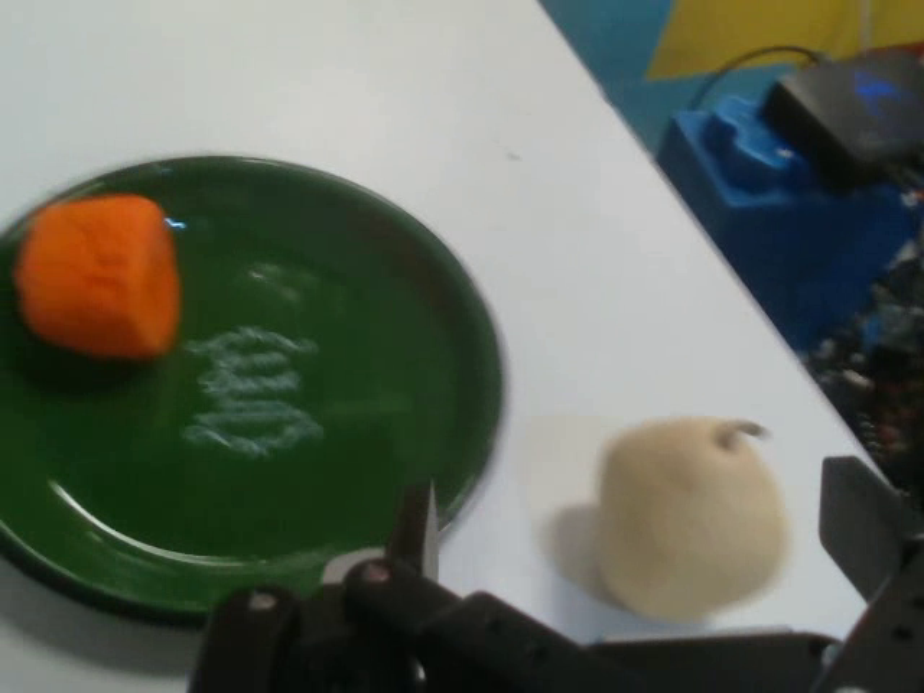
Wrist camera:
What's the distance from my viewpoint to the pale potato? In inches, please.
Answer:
11.9
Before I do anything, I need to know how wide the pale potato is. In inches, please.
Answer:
2.8
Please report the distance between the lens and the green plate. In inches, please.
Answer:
14.2
